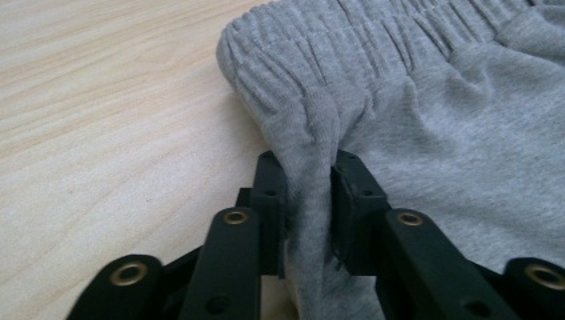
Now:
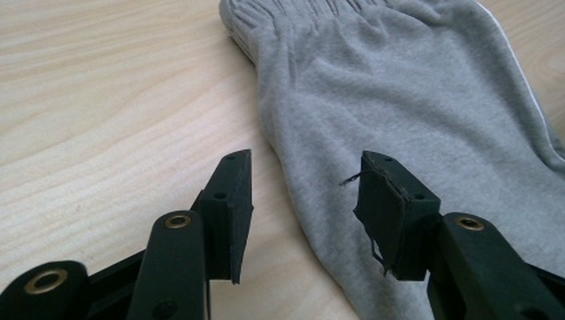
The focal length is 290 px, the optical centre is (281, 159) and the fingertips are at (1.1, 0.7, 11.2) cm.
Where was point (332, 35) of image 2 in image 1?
[399, 110]
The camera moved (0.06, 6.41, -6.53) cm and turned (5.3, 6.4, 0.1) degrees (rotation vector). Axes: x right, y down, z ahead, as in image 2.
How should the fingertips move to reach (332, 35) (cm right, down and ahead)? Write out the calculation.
Same point in image 1: (399, 110)
Lens distortion: small
Corrected for the turn = (399, 110) rotated by (-5.3, -6.4, -0.1) degrees = (362, 138)
Parallax in y = 138 − 35 = 103 px
Pixels from centre = 138 − 159 = -21 px
Depth = (focal length × move down − pixels from centre × move ahead) / parallax = (290 × 6.41 − (-21) × (-6.53)) / 103 = (1858.9 − 137.13) / 103 = 1721.77 / 103 = 16.7 cm
Right of the camera = (x − centre x) × depth / focal length = (332 − 281) × 16.7 / 290 = 2.9 cm
Down from the camera = (y − centre y) × depth / focal length = (35 − 159) × 16.7 / 290 = -7.1 cm
Offset = (right, down, depth) − fingertips = (2.9, -7.1, 16.7) − (1.1, 0.7, 11.2) = (1.8, -7.8, 5.5) cm
Between the fingers? no
